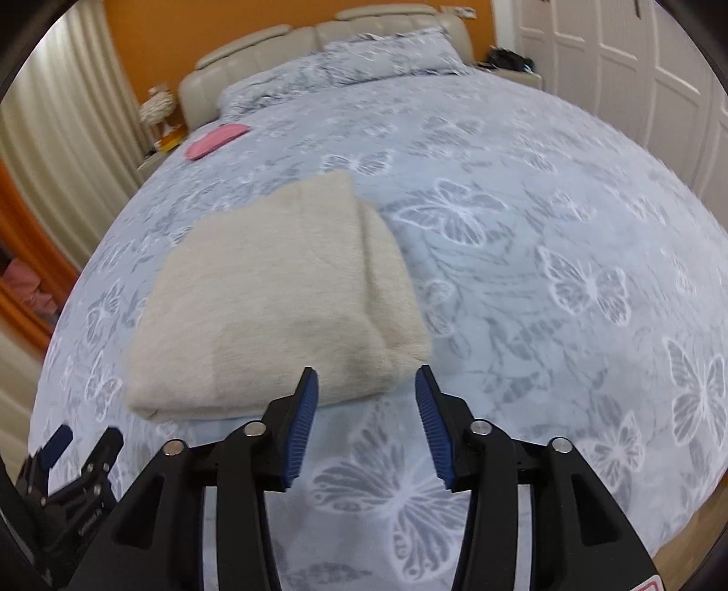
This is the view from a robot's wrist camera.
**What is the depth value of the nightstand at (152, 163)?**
approximately 132.1 centimetres

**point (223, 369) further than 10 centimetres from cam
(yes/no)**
yes

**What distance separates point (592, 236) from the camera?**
approximately 25.0 centimetres

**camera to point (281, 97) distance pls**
approximately 101.2 centimetres

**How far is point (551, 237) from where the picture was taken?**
approximately 25.9 centimetres

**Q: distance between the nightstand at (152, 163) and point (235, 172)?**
approximately 154.5 centimetres

